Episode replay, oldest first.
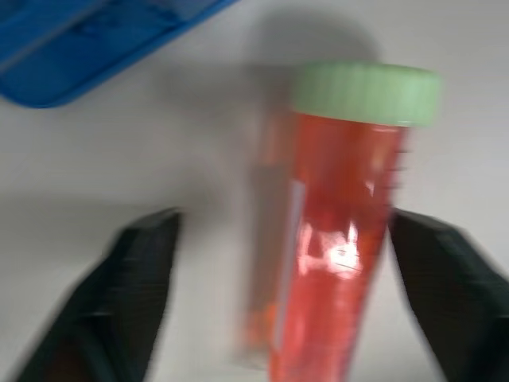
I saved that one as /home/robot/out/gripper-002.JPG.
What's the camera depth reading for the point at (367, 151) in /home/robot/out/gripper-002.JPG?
3.1 inches
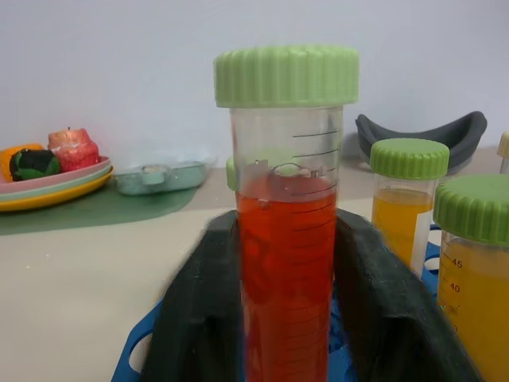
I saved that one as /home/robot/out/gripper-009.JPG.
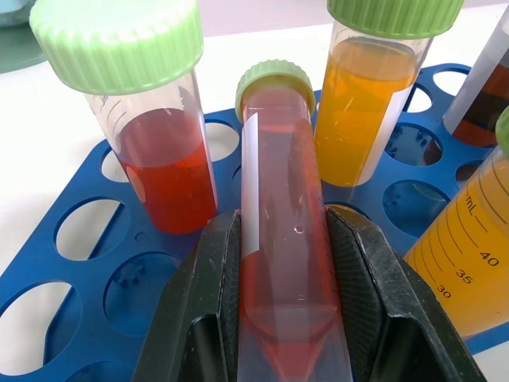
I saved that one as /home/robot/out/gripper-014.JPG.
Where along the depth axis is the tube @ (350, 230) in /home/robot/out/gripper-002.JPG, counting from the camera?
3.4 inches
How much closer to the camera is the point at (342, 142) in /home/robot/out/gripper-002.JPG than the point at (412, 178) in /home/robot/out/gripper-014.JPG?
2.7 inches
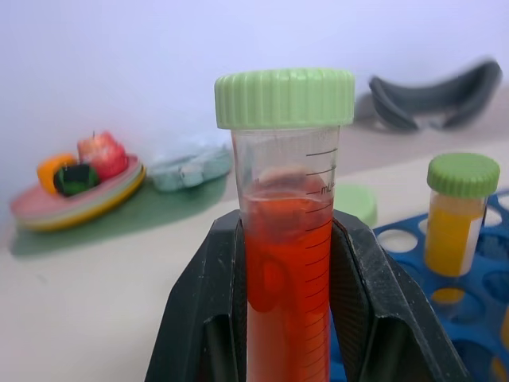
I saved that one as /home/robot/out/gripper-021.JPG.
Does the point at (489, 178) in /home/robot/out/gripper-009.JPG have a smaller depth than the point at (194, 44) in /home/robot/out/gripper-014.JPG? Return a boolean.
false
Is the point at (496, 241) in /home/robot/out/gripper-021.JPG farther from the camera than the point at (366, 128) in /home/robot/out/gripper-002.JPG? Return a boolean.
true
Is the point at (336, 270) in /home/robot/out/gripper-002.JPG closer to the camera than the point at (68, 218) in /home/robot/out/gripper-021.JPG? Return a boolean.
true
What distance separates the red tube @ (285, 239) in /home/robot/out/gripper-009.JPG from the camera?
3.2 inches
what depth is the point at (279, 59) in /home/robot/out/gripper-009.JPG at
2.6 inches
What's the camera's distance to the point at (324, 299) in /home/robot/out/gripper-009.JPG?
3.6 inches
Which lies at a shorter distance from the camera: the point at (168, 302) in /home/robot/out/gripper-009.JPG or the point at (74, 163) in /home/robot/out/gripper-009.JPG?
the point at (168, 302) in /home/robot/out/gripper-009.JPG
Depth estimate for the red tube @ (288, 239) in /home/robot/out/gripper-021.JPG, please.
3.0 inches
